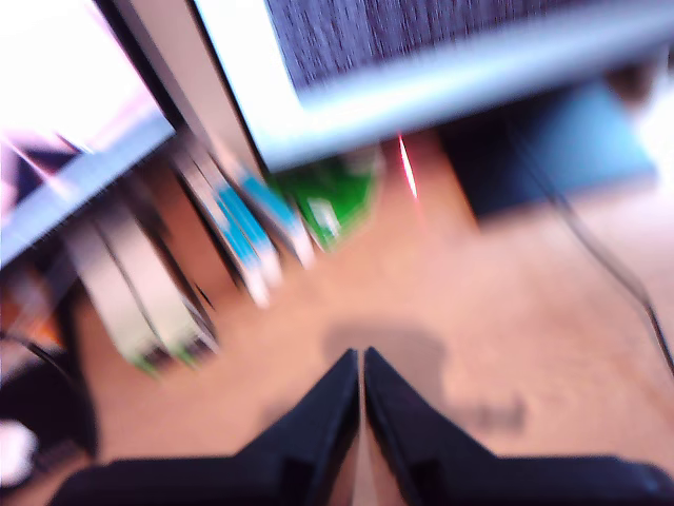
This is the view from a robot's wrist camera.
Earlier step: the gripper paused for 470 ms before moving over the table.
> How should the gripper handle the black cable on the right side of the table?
It should hold the cable gently and avoid pulling it taut or bending it sharply.
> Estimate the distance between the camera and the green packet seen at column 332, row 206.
49.5 cm from the camera.
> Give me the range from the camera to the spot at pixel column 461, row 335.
42.0 cm or so.
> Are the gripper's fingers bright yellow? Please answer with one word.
No
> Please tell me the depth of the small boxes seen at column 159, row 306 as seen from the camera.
It's 42.2 cm away.
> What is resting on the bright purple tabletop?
The tabletop is not purple but a light brown or tan colour, and it holds several items, including a cable.
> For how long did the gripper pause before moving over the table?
The gripper paused for 470 ms.
